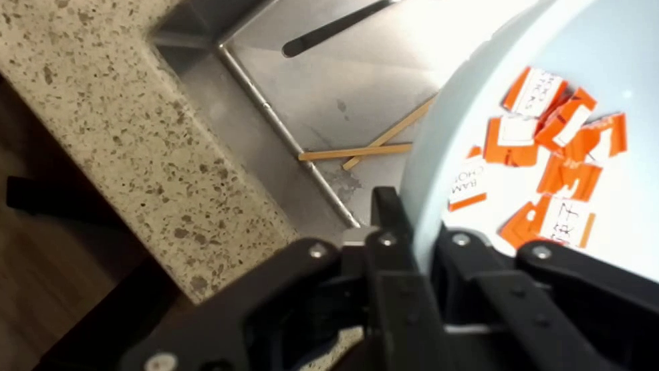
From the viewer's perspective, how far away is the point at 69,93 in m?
0.31

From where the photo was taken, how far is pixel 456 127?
130mm

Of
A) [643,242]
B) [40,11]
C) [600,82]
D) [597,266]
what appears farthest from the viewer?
[40,11]

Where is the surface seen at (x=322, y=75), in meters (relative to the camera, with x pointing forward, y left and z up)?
(0.452, 0.007, 0.102)

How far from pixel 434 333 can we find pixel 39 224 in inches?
55.77

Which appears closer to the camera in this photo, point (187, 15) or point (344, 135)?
point (187, 15)

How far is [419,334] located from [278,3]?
1.326 feet

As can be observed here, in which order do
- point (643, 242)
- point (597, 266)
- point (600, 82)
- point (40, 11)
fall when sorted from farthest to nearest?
point (40, 11) > point (643, 242) > point (600, 82) > point (597, 266)

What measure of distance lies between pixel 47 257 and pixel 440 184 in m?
1.41

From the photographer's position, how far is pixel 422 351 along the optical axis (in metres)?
0.08

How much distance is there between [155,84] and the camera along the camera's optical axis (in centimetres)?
30.5

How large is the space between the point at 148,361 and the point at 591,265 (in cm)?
10.1

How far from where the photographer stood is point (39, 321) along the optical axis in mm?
1331

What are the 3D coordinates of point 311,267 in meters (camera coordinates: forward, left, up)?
(0.115, 0.004, -0.019)

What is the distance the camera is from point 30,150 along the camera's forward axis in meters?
1.22

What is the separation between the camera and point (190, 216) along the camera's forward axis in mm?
326

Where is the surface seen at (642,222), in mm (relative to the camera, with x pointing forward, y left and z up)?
(208, -130, -15)

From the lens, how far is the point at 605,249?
210 millimetres

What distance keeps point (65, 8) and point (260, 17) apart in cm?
18.2

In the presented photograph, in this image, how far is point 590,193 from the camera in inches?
8.02

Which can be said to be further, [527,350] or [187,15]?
[187,15]

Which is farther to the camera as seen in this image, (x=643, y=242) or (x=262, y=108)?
(x=262, y=108)
